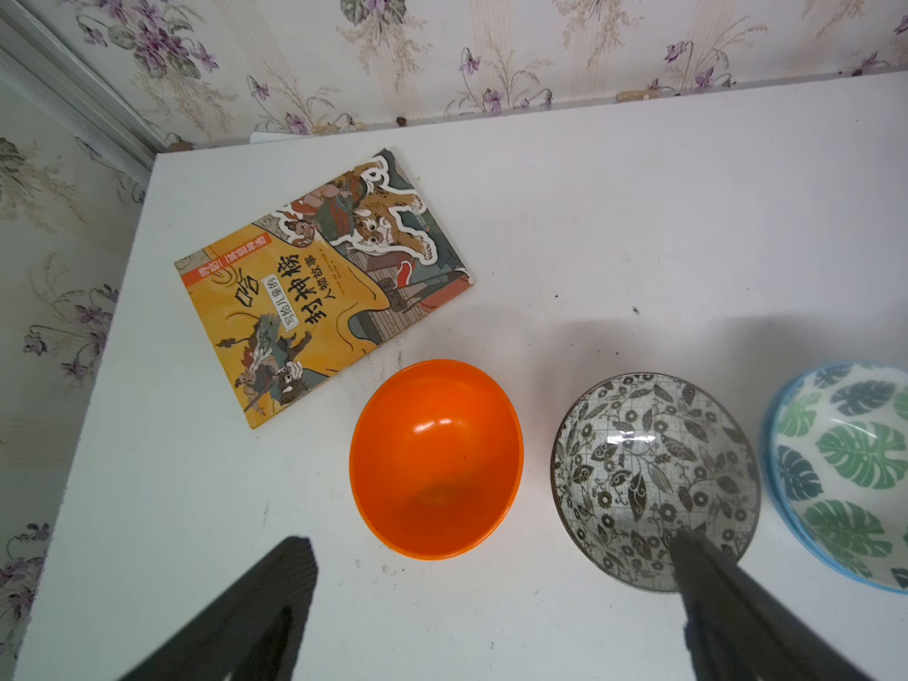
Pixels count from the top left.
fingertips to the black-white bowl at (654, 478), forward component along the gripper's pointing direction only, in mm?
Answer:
136 mm
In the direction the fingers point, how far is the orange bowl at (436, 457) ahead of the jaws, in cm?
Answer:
15 cm
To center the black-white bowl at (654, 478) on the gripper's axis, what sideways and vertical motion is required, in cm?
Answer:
11 cm right, 12 cm down
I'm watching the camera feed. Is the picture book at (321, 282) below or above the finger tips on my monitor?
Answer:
Above
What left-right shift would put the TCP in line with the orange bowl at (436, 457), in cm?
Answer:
4 cm left
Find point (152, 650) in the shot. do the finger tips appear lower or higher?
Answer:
Higher
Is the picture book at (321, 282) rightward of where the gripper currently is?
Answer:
No
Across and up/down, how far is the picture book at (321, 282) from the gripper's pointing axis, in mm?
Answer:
163 mm left, 34 mm down
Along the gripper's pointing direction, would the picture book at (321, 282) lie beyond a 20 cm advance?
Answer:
Yes
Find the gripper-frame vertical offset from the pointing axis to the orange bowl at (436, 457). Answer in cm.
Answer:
12 cm down
